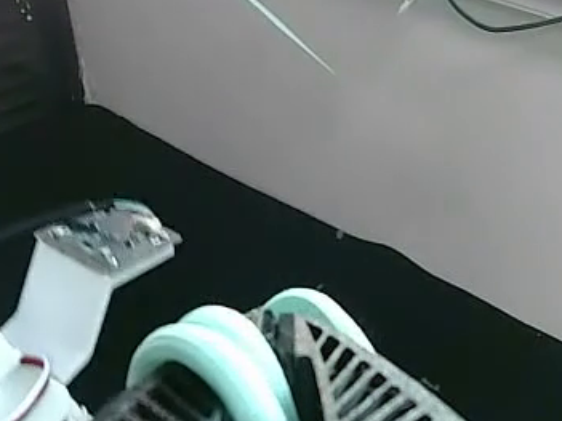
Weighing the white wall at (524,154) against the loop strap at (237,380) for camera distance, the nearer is the loop strap.
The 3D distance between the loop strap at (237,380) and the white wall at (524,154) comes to 38.4 cm.
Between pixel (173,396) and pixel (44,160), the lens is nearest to pixel (173,396).
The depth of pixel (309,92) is 56.0 cm.
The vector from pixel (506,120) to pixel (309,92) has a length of 16.8 cm.
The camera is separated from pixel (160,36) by 65.2 cm.
